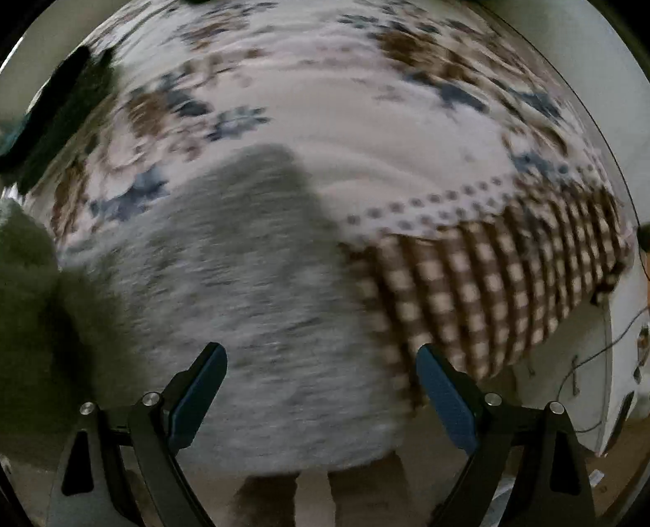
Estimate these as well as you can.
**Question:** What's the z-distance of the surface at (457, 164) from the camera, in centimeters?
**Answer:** ~20.7 cm

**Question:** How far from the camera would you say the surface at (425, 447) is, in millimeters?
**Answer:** ~600 mm

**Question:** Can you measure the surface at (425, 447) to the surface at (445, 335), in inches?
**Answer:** ~27.3 in

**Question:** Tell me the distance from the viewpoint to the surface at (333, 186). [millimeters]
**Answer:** ~212 mm

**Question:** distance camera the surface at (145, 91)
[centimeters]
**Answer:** ~25.6 cm

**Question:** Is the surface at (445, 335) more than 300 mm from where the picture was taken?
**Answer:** nope

